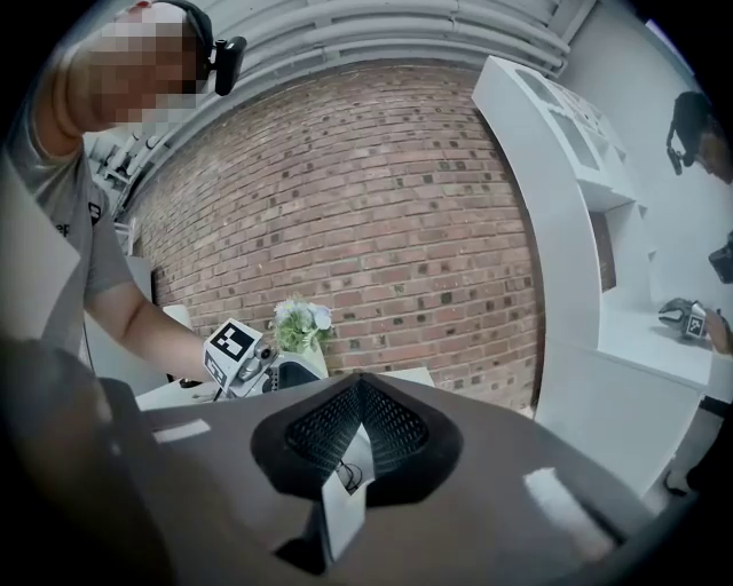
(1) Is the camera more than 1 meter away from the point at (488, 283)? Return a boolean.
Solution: False
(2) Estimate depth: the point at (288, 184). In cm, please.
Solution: ~64.9 centimeters.
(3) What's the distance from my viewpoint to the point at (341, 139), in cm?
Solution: ~62.4 centimeters.
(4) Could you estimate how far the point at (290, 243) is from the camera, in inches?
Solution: ~25.7 inches.
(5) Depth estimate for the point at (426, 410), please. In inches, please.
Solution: ~2.4 inches.
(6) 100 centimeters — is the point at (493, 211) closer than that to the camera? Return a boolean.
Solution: True
